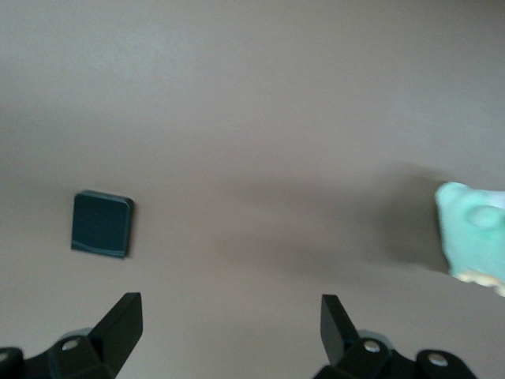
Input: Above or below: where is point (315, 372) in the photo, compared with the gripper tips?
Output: below
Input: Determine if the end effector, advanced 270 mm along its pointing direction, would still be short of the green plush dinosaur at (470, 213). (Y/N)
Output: N
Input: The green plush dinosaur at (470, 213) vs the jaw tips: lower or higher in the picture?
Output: higher
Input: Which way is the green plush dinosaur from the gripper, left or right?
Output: right
